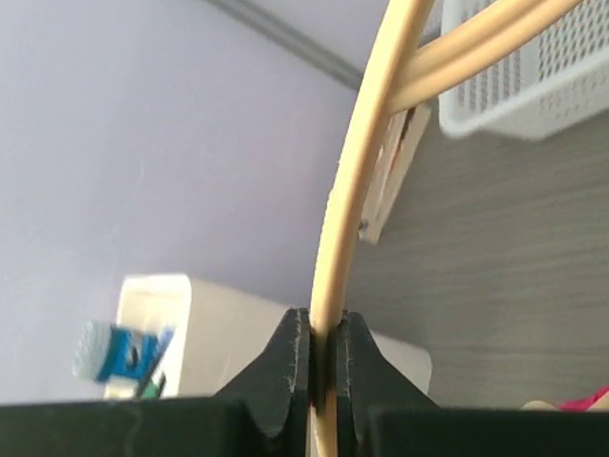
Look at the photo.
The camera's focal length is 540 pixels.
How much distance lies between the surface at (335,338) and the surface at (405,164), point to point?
637 millimeters.
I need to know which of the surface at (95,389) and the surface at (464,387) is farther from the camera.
The surface at (95,389).
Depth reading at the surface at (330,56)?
903 millimeters.
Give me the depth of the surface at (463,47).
92 millimeters.
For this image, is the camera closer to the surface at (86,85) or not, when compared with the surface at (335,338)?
No.
